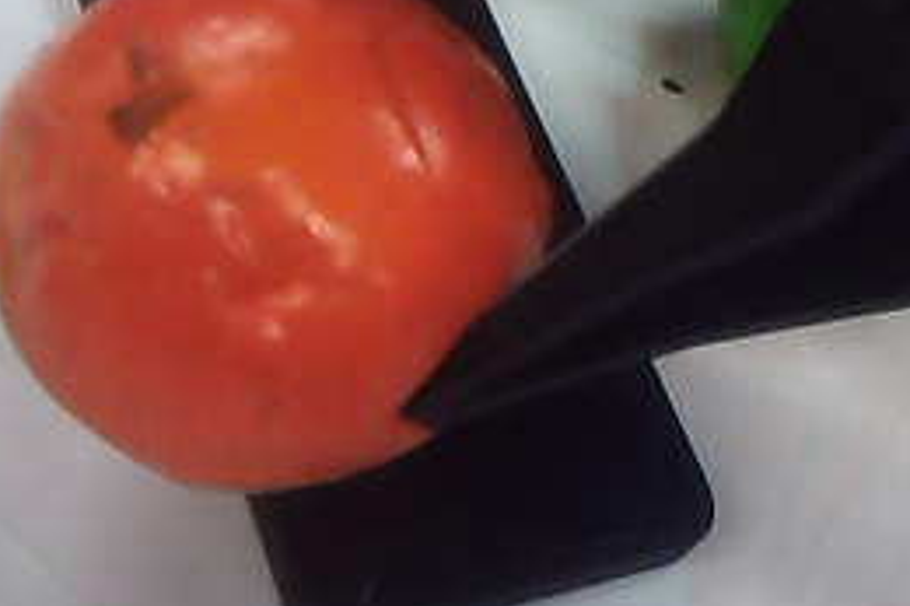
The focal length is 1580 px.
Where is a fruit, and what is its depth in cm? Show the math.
Position in the image: (264, 222)
Opposite edges: (27, 71), (456, 341)
Size in the image = sqrt((456 - 27)^2 + (341 - 71)^2) = 507 px
True size: about 6.6 cm
Distance from the camera = focal length * true size / size in the image = 1580 * 6.6 / 507 = 20.6 cm
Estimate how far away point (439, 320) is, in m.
0.20
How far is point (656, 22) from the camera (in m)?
0.35
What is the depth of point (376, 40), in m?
0.20
